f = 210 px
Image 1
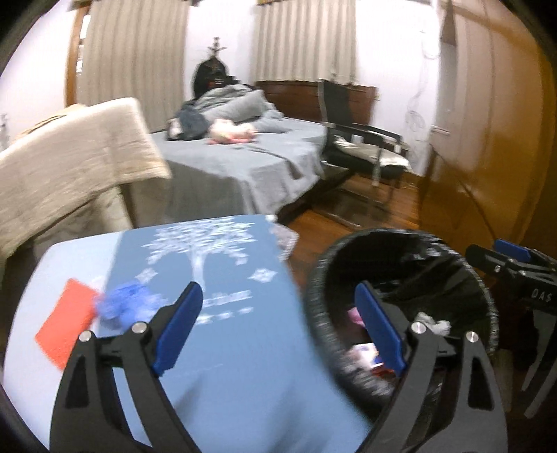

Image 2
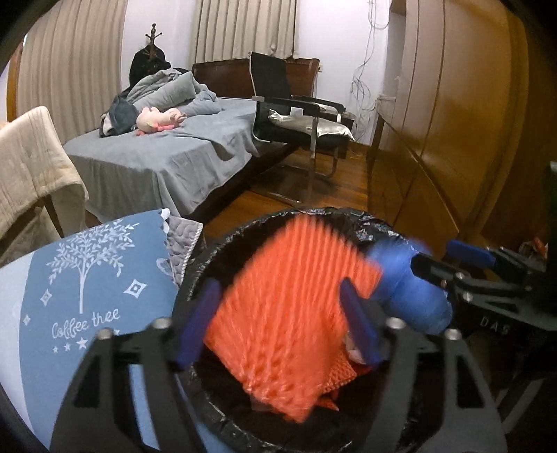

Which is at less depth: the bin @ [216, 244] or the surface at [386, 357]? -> It's the surface at [386, 357].
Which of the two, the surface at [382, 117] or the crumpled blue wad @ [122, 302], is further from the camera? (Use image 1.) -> Farther: the surface at [382, 117]
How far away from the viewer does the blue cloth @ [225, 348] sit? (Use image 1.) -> 21.0 cm, roughly.
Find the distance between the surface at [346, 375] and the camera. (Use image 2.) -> Roughly 21.1 cm.
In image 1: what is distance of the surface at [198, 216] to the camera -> 108.3 cm.
